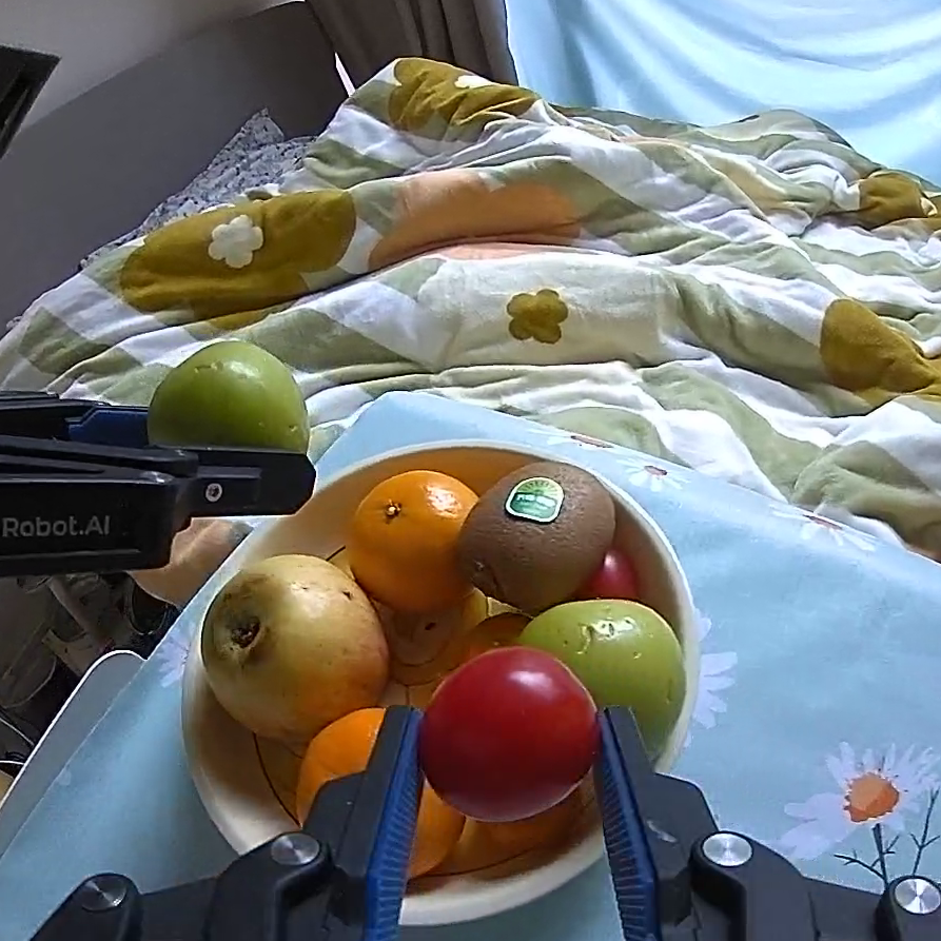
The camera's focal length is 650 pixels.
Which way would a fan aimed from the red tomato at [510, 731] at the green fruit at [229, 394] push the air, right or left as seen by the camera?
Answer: Left.
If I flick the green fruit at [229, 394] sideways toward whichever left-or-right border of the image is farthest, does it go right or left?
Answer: Right.
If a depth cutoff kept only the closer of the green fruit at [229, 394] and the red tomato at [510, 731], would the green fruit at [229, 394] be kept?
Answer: No.
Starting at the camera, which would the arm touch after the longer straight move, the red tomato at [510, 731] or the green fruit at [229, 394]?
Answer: The green fruit.
